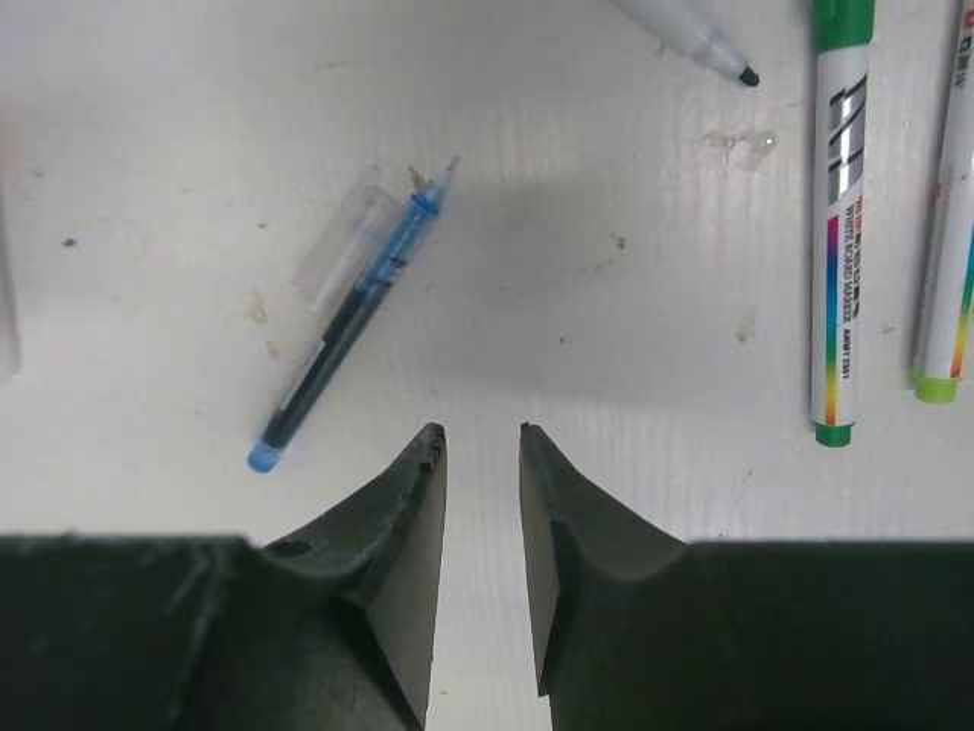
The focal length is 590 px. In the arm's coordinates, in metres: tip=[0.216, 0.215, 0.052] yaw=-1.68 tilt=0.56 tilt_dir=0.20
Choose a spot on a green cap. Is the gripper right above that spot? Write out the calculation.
Green cap: pixel (849, 31)
Going straight down, the gripper lands at: (506, 387)
Gap right in the image ≈ 0.076 m
Gap up in the image ≈ 0.094 m
Image right, in the arm's axes = (cos(yaw), sin(yaw)) = (cos(-1.68), sin(-1.68)) = (-0.109, -0.994)
Image up, in the arm's axes = (-sin(yaw), cos(yaw)) = (0.994, -0.109)
Move = gap right * image right + gap up * image up = 0.076 * (-0.109, -0.994) + 0.094 * (0.994, -0.109) = (0.085, -0.086) m
New position = tip + move = (0.216, 0.215) + (0.085, -0.086) = (0.301, 0.129) m
Distance to move = sqrt(0.085^2 + (-0.086)^2) = 0.121 m
Lined up (within 0.02 m)? 0.121 >= 0.02, so no
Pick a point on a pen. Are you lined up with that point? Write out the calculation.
Pen: pixel (423, 206)
Going straight down, the gripper lands at: (506, 387)
Gap right in the image ≈ -0.024 m
Gap up in the image ≈ 0.054 m
Image right, in the arm's axes = (cos(yaw), sin(yaw)) = (cos(-1.68), sin(-1.68)) = (-0.109, -0.994)
Image up, in the arm's axes = (-sin(yaw), cos(yaw)) = (0.994, -0.109)
Move = gap right * image right + gap up * image up = -0.024 * (-0.109, -0.994) + 0.054 * (0.994, -0.109) = (0.056, 0.018) m
New position = tip + move = (0.216, 0.215) + (0.056, 0.018) = (0.272, 0.233) m
Distance to move = sqrt(0.056^2 + 0.018^2) = 0.059 m
Lined up (within 0.02 m)? 0.059 >= 0.02, so no
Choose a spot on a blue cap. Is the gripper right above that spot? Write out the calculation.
Blue cap: pixel (265, 456)
Going straight down, the gripper lands at: (506, 387)
Gap right in the image ≈ -0.083 m
Gap up in the image ≈ -0.030 m
Image right, in the arm's axes = (cos(yaw), sin(yaw)) = (cos(-1.68), sin(-1.68)) = (-0.109, -0.994)
Image up, in the arm's axes = (-sin(yaw), cos(yaw)) = (0.994, -0.109)
Move = gap right * image right + gap up * image up = -0.083 * (-0.109, -0.994) + (-0.030) * (0.994, -0.109) = (-0.021, 0.086) m
New position = tip + move = (0.216, 0.215) + (-0.021, 0.086) = (0.195, 0.301) m
Distance to move = sqrt((-0.021)^2 + 0.086^2) = 0.089 m
Lined up (within 0.02 m)? 0.089 >= 0.02, so no
